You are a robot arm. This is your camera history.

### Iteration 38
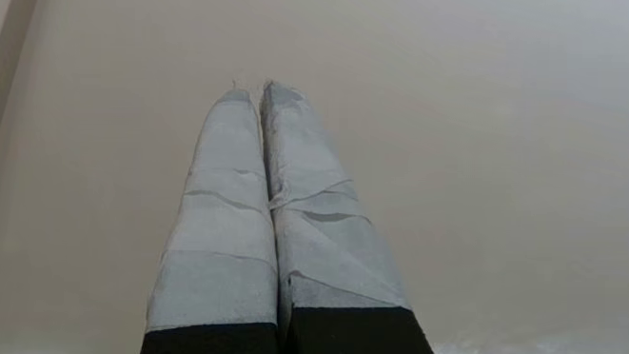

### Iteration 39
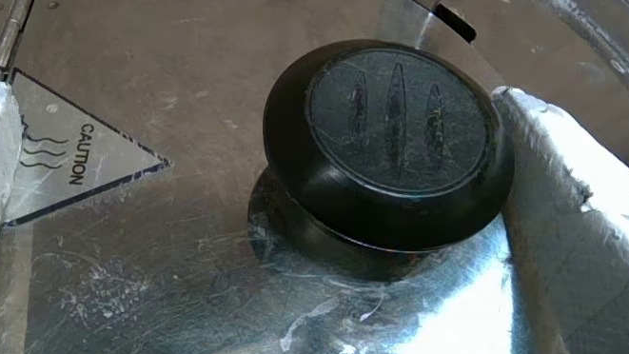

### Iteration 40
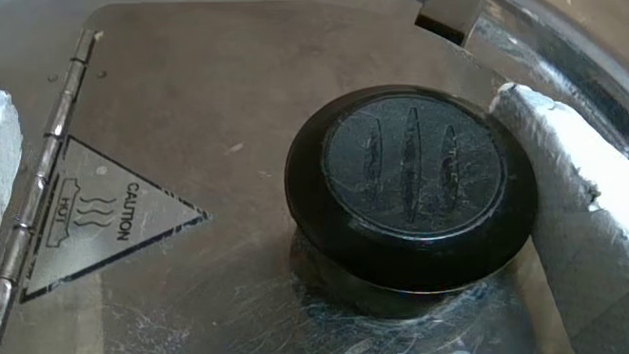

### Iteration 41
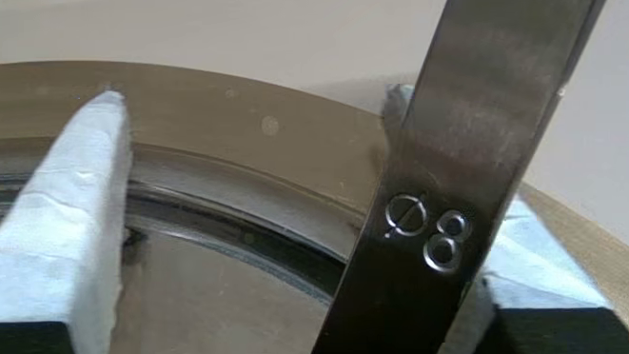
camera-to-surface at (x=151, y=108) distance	14.0 cm
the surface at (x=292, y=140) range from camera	14.0 cm
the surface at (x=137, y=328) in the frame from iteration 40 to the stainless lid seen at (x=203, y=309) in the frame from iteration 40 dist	1.5 cm
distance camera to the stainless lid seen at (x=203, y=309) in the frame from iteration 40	13.3 cm
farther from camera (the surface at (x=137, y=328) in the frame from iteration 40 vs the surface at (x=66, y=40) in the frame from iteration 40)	the surface at (x=66, y=40) in the frame from iteration 40
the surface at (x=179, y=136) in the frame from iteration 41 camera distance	13.6 cm
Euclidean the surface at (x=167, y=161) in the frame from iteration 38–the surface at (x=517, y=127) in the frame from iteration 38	17.0 cm
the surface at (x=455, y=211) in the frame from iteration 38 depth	28.8 cm
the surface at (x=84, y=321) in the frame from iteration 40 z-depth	12.8 cm
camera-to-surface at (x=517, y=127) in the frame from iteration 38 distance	32.0 cm
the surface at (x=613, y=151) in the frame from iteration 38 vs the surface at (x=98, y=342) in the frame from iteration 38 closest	the surface at (x=98, y=342) in the frame from iteration 38
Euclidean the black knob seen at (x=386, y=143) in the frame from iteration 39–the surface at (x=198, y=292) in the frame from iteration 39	4.4 cm
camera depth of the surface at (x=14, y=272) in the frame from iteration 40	12.8 cm
